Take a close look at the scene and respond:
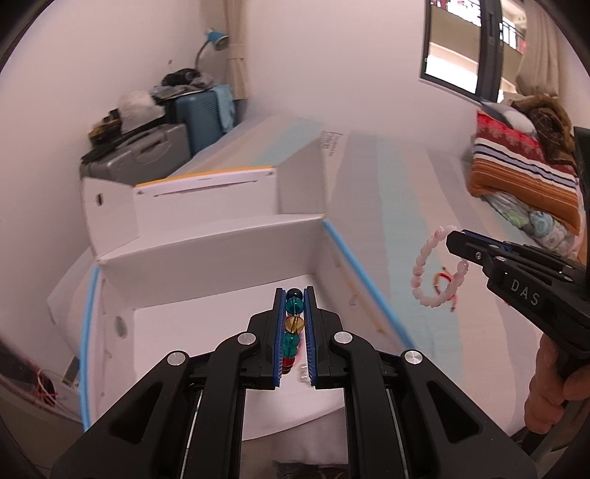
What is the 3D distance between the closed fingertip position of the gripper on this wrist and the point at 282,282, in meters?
0.254

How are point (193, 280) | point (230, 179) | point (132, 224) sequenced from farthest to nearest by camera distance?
point (230, 179)
point (132, 224)
point (193, 280)

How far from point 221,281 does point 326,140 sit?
88.4 cm

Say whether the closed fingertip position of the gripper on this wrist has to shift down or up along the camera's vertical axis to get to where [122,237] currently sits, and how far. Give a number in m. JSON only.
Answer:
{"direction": "up", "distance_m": 0.042}

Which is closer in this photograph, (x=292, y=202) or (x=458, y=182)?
(x=292, y=202)

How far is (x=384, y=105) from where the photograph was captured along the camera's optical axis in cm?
100.3

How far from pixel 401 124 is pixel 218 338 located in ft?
4.266

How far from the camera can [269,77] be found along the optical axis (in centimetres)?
104.7

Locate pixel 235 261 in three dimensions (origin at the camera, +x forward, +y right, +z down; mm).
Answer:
(320, -82, 28)

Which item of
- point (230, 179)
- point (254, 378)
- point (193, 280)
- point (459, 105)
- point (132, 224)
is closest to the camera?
point (254, 378)

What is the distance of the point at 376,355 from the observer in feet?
0.215

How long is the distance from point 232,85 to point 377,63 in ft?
2.611

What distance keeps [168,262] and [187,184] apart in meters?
0.248

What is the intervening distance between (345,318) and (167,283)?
10.55 inches

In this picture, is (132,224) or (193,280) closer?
(193,280)

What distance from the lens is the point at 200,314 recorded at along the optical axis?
0.322 metres

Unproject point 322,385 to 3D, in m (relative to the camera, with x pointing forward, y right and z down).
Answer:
(0.063, 0.009, 0.047)

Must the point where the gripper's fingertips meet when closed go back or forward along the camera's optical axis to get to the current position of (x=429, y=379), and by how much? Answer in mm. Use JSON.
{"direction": "back", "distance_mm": 81}

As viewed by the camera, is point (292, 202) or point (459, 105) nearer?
point (292, 202)

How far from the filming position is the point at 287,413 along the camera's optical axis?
22.5 centimetres

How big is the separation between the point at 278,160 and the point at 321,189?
535 mm

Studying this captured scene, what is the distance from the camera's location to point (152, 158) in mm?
680

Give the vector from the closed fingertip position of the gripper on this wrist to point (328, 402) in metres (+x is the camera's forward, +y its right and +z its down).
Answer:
(0.107, 0.045, 0.173)

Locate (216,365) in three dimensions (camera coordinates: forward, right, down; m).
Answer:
(0.060, -0.024, 0.038)

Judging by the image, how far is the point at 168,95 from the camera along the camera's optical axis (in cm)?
72.0

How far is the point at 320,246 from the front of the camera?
349mm

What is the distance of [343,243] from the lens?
0.290m
